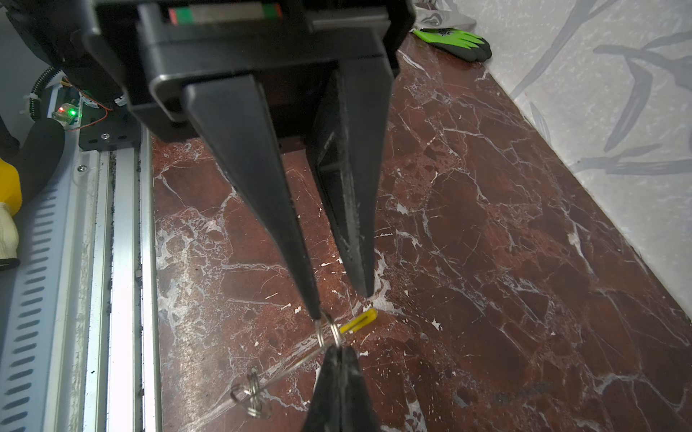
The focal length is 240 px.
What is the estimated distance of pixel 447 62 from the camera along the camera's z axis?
0.57 metres

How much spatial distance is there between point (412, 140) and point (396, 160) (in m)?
0.06

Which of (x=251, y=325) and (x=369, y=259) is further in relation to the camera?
(x=251, y=325)

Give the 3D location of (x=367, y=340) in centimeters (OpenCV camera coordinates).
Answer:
(3.6, 13.6, 29.0)

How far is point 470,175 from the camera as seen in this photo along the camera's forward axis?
16.82 inches

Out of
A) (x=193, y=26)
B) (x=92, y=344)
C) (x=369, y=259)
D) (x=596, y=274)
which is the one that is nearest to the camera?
(x=193, y=26)

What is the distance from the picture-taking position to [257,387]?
25.2cm

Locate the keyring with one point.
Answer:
[320,335]

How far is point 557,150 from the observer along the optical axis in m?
0.51

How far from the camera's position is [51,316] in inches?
9.96

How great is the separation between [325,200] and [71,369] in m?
0.32

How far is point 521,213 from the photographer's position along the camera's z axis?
407mm

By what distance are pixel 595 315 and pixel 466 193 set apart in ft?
0.77

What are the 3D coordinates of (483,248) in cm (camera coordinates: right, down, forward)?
(22.2, 4.3, 36.8)

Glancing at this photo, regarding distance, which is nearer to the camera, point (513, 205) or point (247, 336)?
point (247, 336)

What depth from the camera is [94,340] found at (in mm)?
251

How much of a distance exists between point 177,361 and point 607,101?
0.75 m

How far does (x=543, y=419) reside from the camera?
28.2 centimetres
